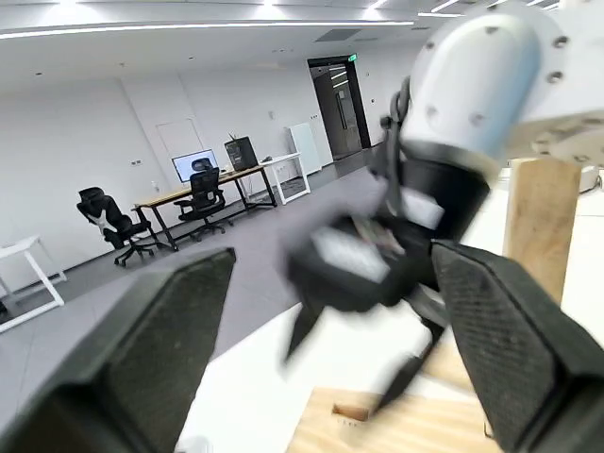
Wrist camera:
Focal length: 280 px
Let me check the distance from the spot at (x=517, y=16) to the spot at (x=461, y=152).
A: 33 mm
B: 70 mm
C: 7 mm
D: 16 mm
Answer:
B
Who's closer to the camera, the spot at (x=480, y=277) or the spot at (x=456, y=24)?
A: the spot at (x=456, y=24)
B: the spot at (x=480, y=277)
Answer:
B
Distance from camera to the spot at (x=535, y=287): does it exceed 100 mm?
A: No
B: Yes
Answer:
A
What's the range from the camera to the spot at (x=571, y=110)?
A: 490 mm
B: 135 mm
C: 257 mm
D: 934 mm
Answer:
B
